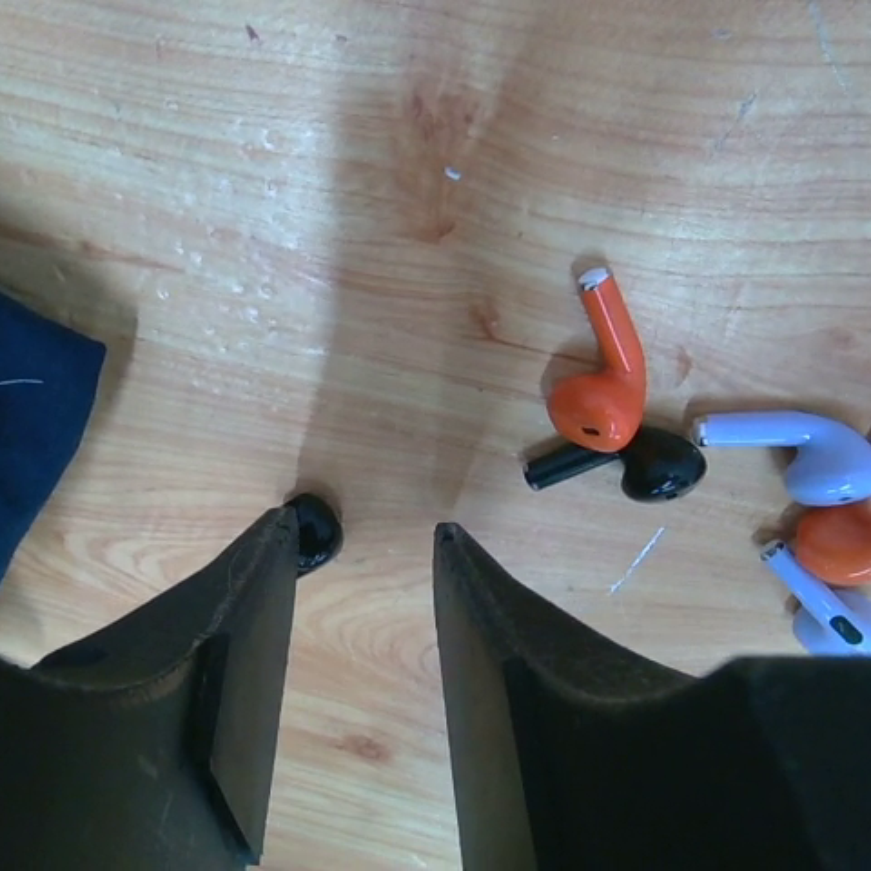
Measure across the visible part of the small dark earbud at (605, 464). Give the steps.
Actual span ≈ 3.2 cm
Opposite edges: (527, 464), (704, 464)
Span in pixels = 704 - 527 = 177 px
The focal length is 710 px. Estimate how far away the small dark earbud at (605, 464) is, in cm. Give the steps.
Distance from the camera = focal length · actual span / span in pixels = 710 · 3.2 / 177 = 12.8 cm
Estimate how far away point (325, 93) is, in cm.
11.3
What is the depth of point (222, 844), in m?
0.08
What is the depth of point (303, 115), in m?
0.12
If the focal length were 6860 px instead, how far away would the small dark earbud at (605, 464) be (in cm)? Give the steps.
Distance from the camera = focal length · actual span / span in pixels = 6860 · 3.2 / 177 = 124.0 cm
